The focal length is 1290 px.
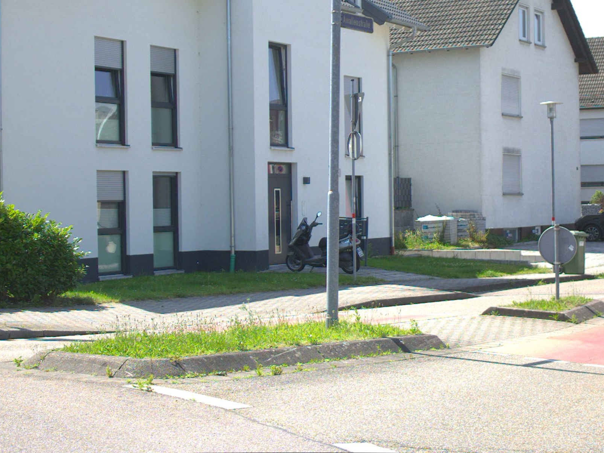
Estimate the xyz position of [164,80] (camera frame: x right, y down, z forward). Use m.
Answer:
(-3.27, -3.45, 30.73)

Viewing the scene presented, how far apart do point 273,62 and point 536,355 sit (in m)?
16.4

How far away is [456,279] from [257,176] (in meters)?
5.06

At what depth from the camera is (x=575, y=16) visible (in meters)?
51.2

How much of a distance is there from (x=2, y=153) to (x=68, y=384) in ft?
47.1

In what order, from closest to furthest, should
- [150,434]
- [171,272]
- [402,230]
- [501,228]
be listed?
[150,434]
[171,272]
[402,230]
[501,228]

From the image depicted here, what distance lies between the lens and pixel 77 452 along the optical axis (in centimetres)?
794

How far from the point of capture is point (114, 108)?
90.7 ft

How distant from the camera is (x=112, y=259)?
27535 millimetres

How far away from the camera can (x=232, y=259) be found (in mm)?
29951

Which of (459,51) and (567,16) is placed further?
(567,16)

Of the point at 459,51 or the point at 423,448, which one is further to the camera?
the point at 459,51

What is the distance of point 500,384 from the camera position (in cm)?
1187

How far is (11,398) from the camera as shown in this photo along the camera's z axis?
32.6 ft

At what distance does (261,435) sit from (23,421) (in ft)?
5.49

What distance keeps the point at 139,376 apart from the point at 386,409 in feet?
8.19

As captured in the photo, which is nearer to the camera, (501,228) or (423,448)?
(423,448)

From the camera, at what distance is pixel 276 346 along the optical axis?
12.9 m

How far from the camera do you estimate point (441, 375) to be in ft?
40.8

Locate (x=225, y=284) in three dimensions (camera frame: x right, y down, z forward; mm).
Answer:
(-1471, 1114, 24839)

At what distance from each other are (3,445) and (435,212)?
38.2m

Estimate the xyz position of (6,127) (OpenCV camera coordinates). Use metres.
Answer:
(-5.61, -1.87, 24.47)

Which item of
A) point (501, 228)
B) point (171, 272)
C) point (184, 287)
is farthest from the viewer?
point (501, 228)
